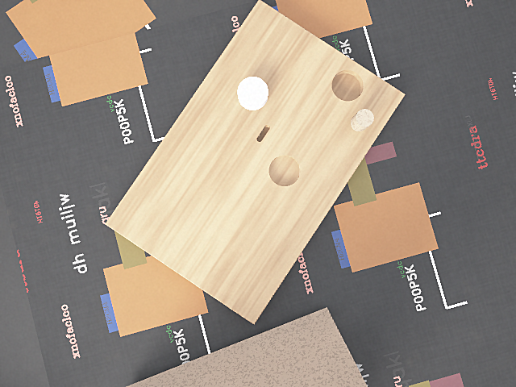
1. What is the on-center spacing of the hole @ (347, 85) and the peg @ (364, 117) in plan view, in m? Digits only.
0.029
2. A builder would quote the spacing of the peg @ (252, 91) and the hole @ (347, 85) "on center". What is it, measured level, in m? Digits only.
0.069
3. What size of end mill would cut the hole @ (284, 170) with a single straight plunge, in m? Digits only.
0.022
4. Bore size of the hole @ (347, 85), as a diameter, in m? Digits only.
0.023
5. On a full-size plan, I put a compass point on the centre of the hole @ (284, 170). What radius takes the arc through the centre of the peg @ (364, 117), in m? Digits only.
0.064
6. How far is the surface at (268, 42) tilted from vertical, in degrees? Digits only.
90
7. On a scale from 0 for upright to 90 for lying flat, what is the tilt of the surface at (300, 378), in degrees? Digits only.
27
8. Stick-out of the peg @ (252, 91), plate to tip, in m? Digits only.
0.009
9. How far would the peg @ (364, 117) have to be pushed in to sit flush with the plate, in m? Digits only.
0.016
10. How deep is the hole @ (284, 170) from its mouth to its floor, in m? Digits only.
0.004
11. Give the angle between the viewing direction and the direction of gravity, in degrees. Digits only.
3
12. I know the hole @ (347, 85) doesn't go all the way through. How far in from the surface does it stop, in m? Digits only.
0.008
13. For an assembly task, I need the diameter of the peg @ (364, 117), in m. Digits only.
0.012
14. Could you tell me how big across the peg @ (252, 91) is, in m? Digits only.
0.022
